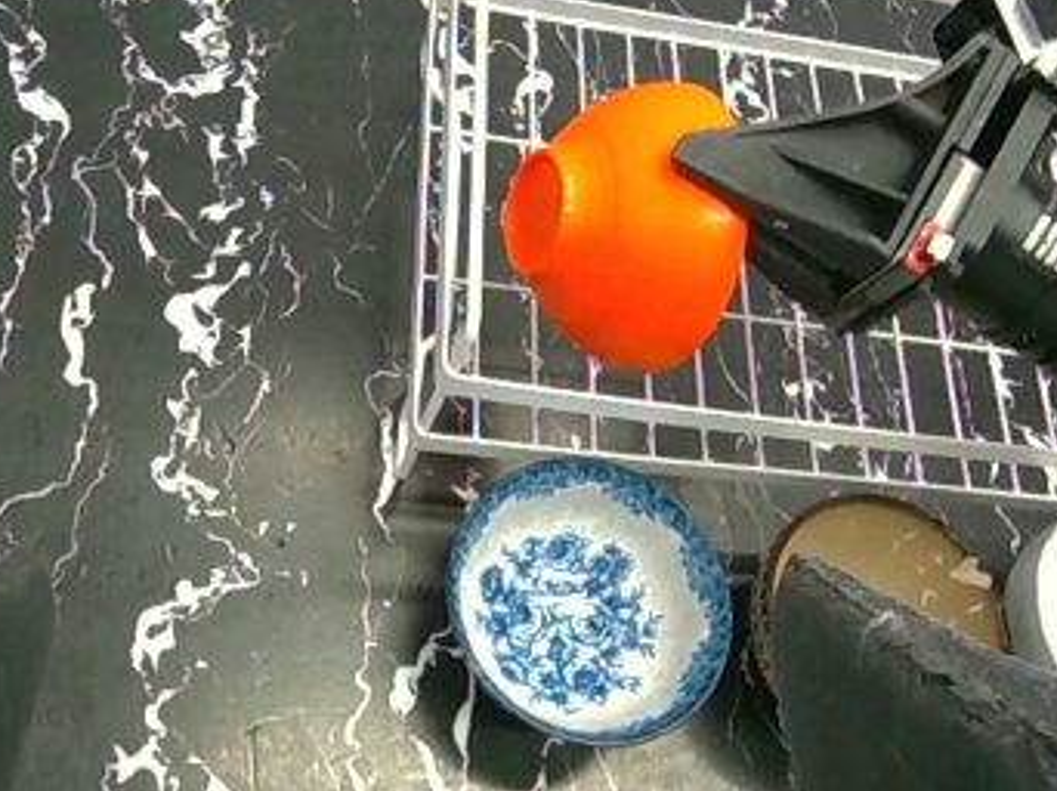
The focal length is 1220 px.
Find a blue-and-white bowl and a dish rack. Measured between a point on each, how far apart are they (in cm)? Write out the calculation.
Blue-and-white bowl: pixel (591, 610), depth: about 52.9 cm
Dish rack: pixel (743, 32), depth: about 64.1 cm
Difference in the image plane: about 30.3 cm
Depth difference = 64.1 - 52.9 = 11.2 cm
Straight-line distance = sqrt(difference in the image plane^2 + depth difference^2) = sqrt(30.3^2 + 11.2^2) = 32.3 cm
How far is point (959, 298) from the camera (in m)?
0.43
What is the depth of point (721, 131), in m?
0.42
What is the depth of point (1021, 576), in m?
0.53
